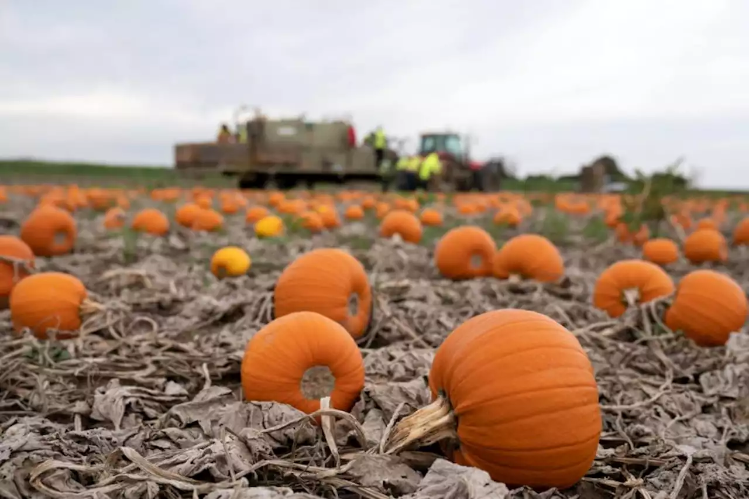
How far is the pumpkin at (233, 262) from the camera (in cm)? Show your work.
Endpoints: (210, 262), (251, 262)
Physical span ≈ 36.6 cm
Span in pixels = 251 - 210 = 41 px
Focal length ≈ 670 px
Distance from the camera = focal length · physical span / span in pixels = 670 · 36.6 / 41 = 598.1 cm
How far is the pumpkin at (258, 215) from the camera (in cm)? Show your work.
Endpoints: (246, 222), (268, 209)
Physical span ≈ 36.6 cm
Span in pixels = √((268 - 246)² + (222 - 209)²) = 26 px
Distance from the camera = focal length · physical span / span in pixels = 670 · 36.6 / 26 = 943.2 cm
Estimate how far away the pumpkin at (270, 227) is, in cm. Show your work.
Endpoints: (253, 226), (284, 226)
Physical span ≈ 37.1 cm
Span in pixels = 284 - 253 = 31 px
Distance from the camera = focal length · physical span / span in pixels = 670 · 37.1 / 31 = 801.8 cm
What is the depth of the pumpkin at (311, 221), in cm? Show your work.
Endpoints: (300, 221), (323, 221)
Physical span ≈ 30.8 cm
Span in pixels = 323 - 300 = 23 px
Distance from the camera = focal length · physical span / span in pixels = 670 · 30.8 / 23 = 897.2 cm
